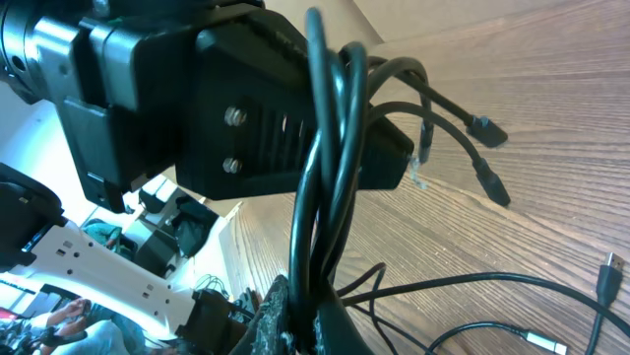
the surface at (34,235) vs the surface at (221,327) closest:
the surface at (34,235)
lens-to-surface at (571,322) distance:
27cm
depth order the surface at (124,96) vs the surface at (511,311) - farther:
the surface at (511,311)
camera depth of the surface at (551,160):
37cm
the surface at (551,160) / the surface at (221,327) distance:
49cm
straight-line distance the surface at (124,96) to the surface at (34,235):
36cm
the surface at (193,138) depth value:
11cm
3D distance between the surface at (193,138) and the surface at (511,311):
34cm
